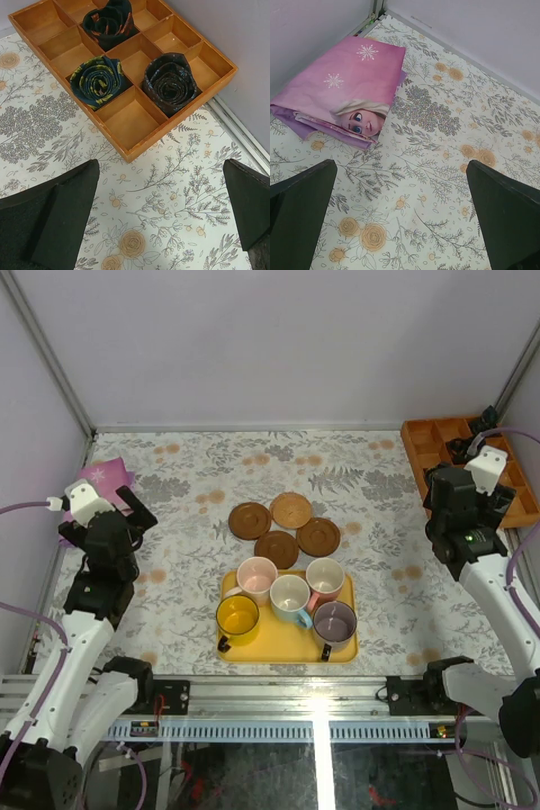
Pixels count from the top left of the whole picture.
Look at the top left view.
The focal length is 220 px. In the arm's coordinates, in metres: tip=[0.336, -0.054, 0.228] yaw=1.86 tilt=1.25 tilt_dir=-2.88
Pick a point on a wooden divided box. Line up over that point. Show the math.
Wooden divided box: pixel (128, 117)
Where the gripper would land: (150, 199)
Error right in the picture ≈ -0.043 m
Error up in the picture ≈ 0.140 m
Picture right, in the arm's axes = (cos(yaw), sin(yaw)) = (cos(1.86), sin(1.86)) = (-0.285, 0.958)
Picture up, in the arm's axes = (-sin(yaw), cos(yaw)) = (-0.958, -0.285)
Move = error right × picture right + error up × picture up = -0.043 × (-0.285, 0.958) + 0.140 × (-0.958, -0.285) = (-0.122, -0.081) m
Goal = tip + move = (0.336, -0.054) + (-0.122, -0.081) = (0.214, -0.135) m
Distance to move = √((-0.122)² + (-0.081)²) = 0.146 m
Already lined up (within 0.02 m)? 0.146 ≥ 0.02, so no
